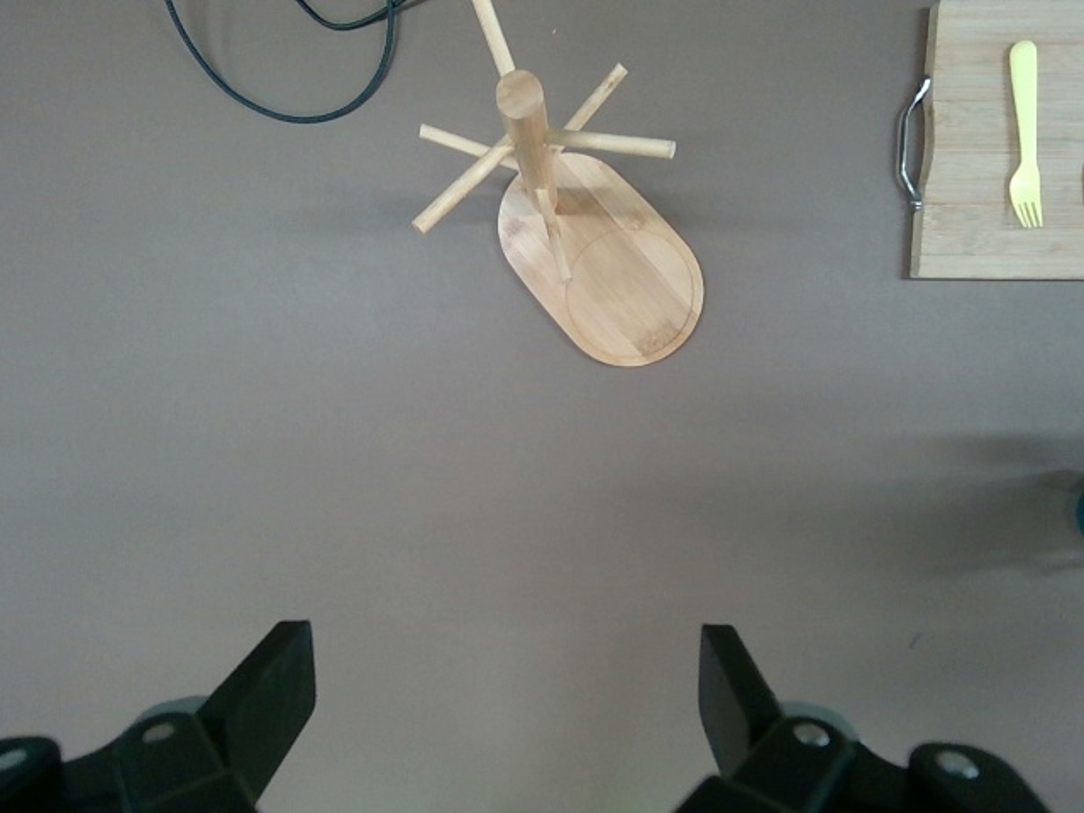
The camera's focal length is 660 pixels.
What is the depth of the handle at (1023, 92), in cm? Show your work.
Actual span: about 10.0 cm
Opposite edges: (1023, 41), (1023, 161)
Span in pixels = 161 - 41 = 120 px
Distance from the camera = focal length * actual span / span in pixels = 660 * 10.0 / 120 = 55.0 cm
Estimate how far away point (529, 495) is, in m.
0.653
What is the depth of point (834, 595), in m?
0.655
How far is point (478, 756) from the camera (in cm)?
69.1
